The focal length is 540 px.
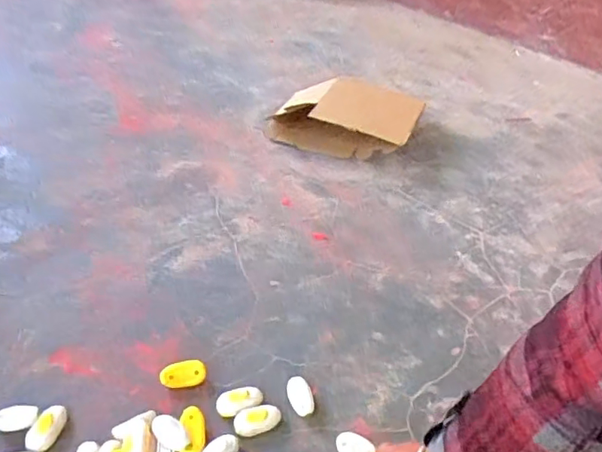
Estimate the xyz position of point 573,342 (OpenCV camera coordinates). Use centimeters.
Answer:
(15.3, 6.5, 30.3)

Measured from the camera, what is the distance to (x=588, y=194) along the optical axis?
118.6 centimetres

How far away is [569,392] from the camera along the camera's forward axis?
313mm

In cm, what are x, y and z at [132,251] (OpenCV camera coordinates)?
(-30.2, 4.5, 96.4)

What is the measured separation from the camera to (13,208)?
3.474 feet

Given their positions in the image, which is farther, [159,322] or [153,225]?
[153,225]

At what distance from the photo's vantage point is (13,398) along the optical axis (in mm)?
726

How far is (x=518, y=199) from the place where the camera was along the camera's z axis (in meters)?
1.162

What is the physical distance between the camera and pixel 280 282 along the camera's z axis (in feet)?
3.002

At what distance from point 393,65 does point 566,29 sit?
0.564 m

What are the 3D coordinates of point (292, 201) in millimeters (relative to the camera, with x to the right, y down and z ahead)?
(-18, -50, 1112)

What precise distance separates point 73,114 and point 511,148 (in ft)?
3.592

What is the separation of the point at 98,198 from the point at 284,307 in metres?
0.472

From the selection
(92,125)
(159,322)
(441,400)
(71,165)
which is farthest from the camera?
(92,125)

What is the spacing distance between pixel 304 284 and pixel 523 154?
2.409ft

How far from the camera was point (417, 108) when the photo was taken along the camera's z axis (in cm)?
156.6

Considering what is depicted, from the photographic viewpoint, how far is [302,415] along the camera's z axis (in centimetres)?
71.2

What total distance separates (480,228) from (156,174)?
0.683 meters

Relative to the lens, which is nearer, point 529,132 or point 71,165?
point 71,165

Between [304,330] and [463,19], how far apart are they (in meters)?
1.634

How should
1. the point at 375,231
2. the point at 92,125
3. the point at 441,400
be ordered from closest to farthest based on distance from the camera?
1. the point at 441,400
2. the point at 375,231
3. the point at 92,125

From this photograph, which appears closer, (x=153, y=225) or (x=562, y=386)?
(x=562, y=386)

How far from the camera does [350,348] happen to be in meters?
0.813
